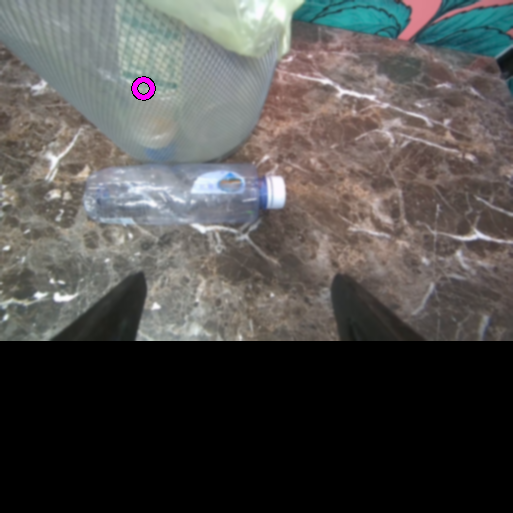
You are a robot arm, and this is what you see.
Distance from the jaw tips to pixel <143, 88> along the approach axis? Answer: 7 cm.
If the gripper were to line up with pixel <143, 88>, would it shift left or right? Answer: Left!
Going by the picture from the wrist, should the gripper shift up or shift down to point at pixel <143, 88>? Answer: That's a move up.
